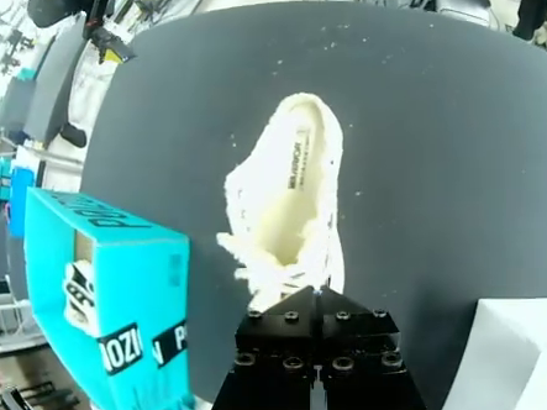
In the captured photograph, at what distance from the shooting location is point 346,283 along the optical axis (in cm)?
27.5

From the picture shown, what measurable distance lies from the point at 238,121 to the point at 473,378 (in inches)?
17.68

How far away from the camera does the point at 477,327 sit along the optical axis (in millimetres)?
202

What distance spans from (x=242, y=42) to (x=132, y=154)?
0.900ft

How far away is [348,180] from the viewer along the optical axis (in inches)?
11.02

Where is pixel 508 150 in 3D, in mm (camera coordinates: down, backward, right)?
(-63, -206, 268)

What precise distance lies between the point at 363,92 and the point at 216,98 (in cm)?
21.1

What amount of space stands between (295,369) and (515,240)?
29.5cm

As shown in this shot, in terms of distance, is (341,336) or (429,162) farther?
(429,162)

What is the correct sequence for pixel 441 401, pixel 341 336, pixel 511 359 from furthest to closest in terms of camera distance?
pixel 441 401
pixel 511 359
pixel 341 336

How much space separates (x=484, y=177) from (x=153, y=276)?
408mm

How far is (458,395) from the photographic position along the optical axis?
0.623 feet

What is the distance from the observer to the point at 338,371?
0.207 feet

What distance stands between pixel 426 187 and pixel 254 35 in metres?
0.334

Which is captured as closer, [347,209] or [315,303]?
[315,303]

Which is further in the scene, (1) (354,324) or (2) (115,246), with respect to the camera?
(2) (115,246)

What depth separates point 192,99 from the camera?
38.0 centimetres

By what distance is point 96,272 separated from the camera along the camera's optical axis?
21.4cm

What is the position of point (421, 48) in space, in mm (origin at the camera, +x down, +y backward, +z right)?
(-203, -252, 183)

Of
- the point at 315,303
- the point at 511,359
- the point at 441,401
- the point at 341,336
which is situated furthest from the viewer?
the point at 441,401

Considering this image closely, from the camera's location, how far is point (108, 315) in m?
0.224

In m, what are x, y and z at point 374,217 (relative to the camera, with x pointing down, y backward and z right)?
(0.015, -0.267, 0.109)

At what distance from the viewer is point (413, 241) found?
24.9 centimetres
